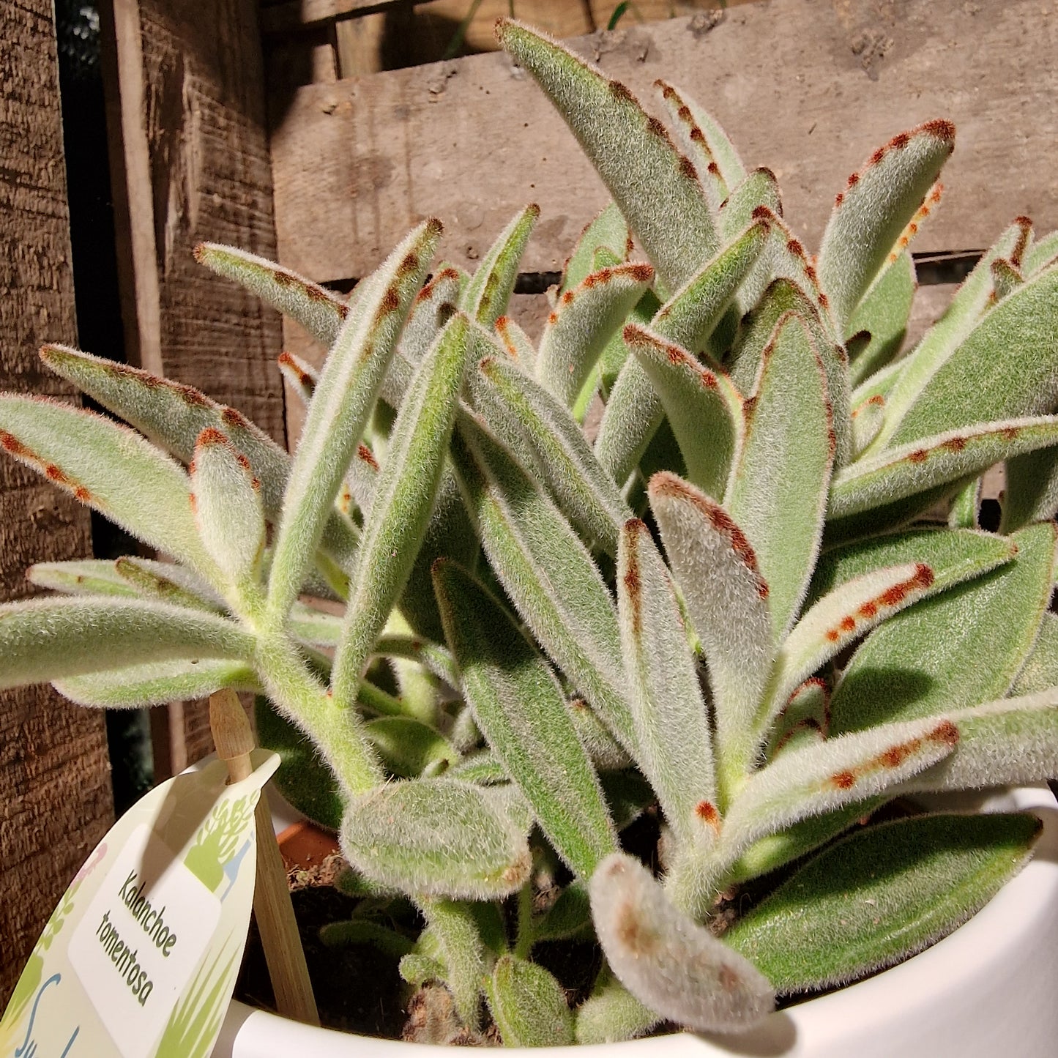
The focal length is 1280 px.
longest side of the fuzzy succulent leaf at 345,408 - 66 mm
